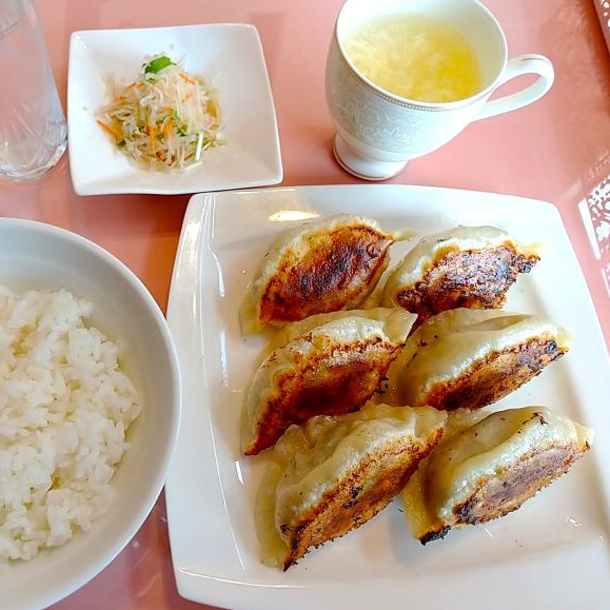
Operator: Width of the shredded daikon salad please. Roughly is fine.
Robot: 0.06 meters
Operator: Does the square white plate at (198, 58) have a width larger than 0.07 meters? Answer yes or no.
Robot: yes
Operator: How far apart are the shredded daikon salad at (163, 116) and the square white plate at (198, 58) in real space, point to point? Roughly is fine.
Robot: 0.05 meters
Operator: Which one is farther, camera-wise: the soup cup handle or the browned gyoza crust at (358, 496)?
Robot: the soup cup handle
Operator: Tell me how far it is between the soup cup handle at (525, 93) and the browned gyoza crust at (358, 496). Roughly is fine.
Robot: 0.21 meters
Operator: Give me the longest visible dimension of the browned gyoza crust at (358, 496). Roughly is fine.
Robot: 0.08 meters
